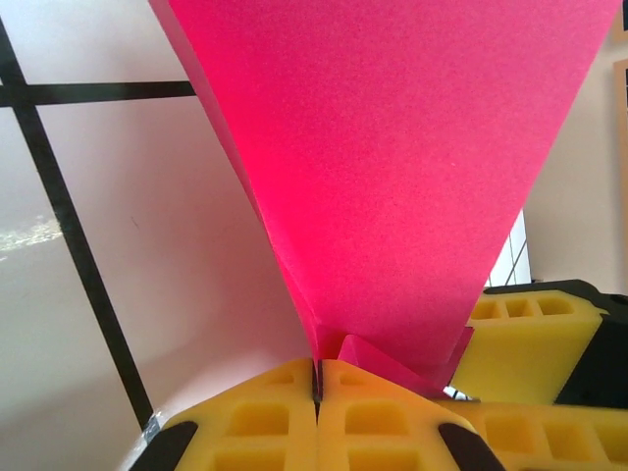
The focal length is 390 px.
Range to the paper plane at (392,186) (inches)? Digits only.
3.2
How far away does the white grid table at (148,245) sit from the point where this was shot (inches)? Digits only.
3.7
From where the camera is, is the point at (250,314) the more distant one compared to the point at (531,62)? Yes or no?
Yes
Compute the depth of the point at (346,112) in camera coordinates. Use inches. Digits only.
2.7
Please report the distance between the lens and the point at (139,95). Use inches. Digits only.
3.7
Along the viewing direction, how far away is the point at (304,224) (inches)? Digits only.
3.4
